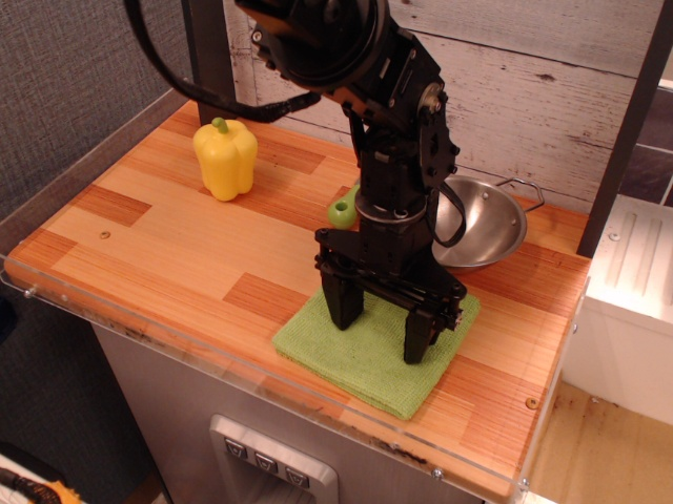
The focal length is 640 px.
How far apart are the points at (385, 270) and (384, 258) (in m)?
0.008
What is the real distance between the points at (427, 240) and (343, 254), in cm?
5.2
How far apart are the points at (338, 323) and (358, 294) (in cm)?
2.4
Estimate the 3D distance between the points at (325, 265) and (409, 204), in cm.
8.2
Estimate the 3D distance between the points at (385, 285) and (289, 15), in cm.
21.1
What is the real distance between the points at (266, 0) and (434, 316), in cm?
21.7
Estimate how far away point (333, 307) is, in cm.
42.1
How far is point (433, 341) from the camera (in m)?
0.414
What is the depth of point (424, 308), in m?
0.375
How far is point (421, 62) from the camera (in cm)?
29.1
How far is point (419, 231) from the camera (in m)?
0.374
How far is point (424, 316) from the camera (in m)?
0.373
